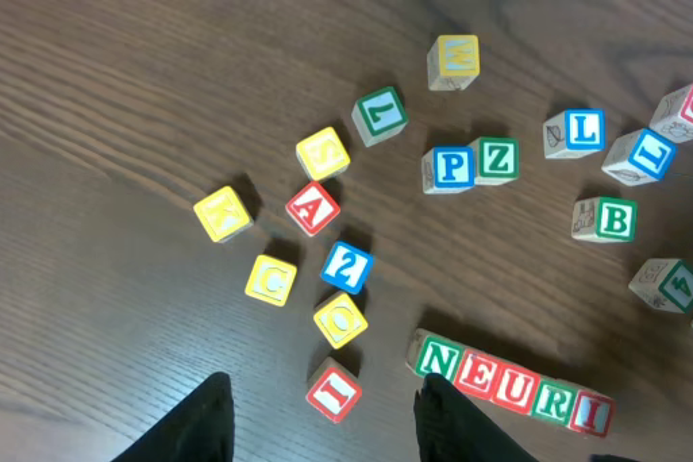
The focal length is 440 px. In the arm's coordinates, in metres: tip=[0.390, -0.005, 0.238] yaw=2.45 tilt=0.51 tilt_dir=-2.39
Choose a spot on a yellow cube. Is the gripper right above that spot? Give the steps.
Yellow cube: at (272, 277)
Where the gripper would land: (297, 304)
Error right in the image ≈ -0.019 m
Error up in the image ≈ 0.021 m
Image right, in the arm's axes = (cos(yaw), sin(yaw)) = (cos(2.45), sin(2.45)) = (-0.770, 0.638)
Image up, in the arm's axes = (-sin(yaw), cos(yaw)) = (-0.638, -0.770)
Move = error right · image right + error up · image up = -0.019 · (-0.770, 0.638) + 0.021 · (-0.638, -0.770) = (0.001, -0.028) m
Goal = tip + move = (0.390, -0.005) + (0.001, -0.028) = (0.391, -0.033) m
Length of the move = √(0.001² + (-0.028)²) = 0.028 m
Lined up (within 0.02 m)? 0.028 ≥ 0.02, so no
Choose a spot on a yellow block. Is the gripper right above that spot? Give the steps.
Yellow block: at (220, 211)
Where the gripper would land: (297, 304)
Error right in the image ≈ -0.055 m
Error up in the image ≈ 0.066 m
Image right, in the arm's axes = (cos(yaw), sin(yaw)) = (cos(2.45), sin(2.45)) = (-0.770, 0.638)
Image up, in the arm's axes = (-sin(yaw), cos(yaw)) = (-0.638, -0.770)
Move = error right · image right + error up · image up = -0.055 · (-0.770, 0.638) + 0.066 · (-0.638, -0.770) = (0.000, -0.086) m
Goal = tip + move = (0.390, -0.005) + (0.000, -0.086) = (0.390, -0.091) m
Length of the move = √(0.000² + (-0.086)²) = 0.086 m
Lined up (within 0.02 m)? 0.086 ≥ 0.02, so no
